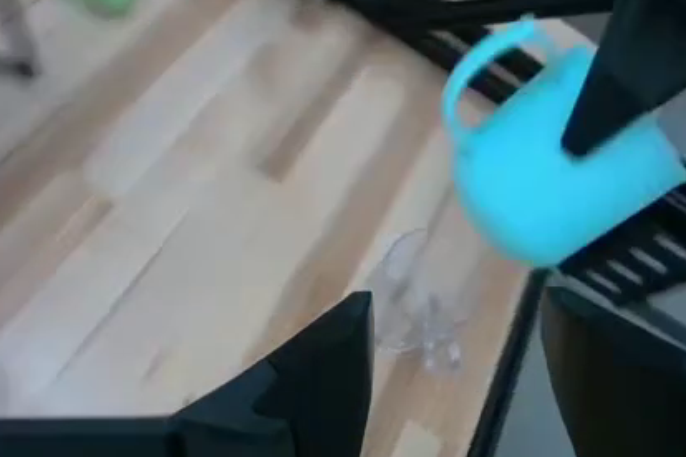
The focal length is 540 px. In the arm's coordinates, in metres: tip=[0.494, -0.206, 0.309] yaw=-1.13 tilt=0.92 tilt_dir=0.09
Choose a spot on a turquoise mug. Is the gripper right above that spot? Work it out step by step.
Turquoise mug: pixel (559, 164)
Going straight down, the gripper lands at: (235, 447)
Error right in the image ~ 0.090 m
Error up in the image ~ 0.100 m
Image right, in the arm's axes = (cos(yaw), sin(yaw)) = (cos(-1.13), sin(-1.13)) = (0.427, -0.904)
Image up, in the arm's axes = (-sin(yaw), cos(yaw)) = (0.904, 0.427)
Move = error right * image right + error up * image up = 0.090 * (0.427, -0.904) + 0.100 * (0.904, 0.427) = (0.129, -0.039) m
Goal = tip + move = (0.494, -0.206) + (0.129, -0.039) = (0.623, -0.245) m
Distance to move = sqrt(0.129**2 + (-0.039)**2) = 0.135 m
Lined up (within 0.02 m)? 0.135 >= 0.02, so no
